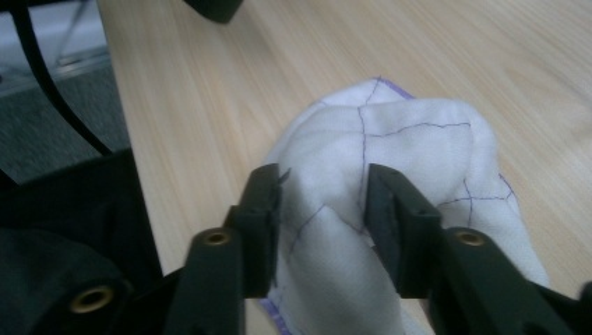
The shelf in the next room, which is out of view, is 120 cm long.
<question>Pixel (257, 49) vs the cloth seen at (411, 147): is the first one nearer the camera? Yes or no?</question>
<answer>No.</answer>
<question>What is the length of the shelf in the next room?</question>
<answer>120 cm</answer>
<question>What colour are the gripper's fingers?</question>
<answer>The gripper's fingers are black.</answer>
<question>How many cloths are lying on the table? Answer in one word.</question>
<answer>One</answer>
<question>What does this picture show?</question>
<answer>A black gripper is positioned over a crumpled white cloth with purple lines on a light wooden table.</answer>
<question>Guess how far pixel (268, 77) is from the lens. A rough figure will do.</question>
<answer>19 cm.</answer>
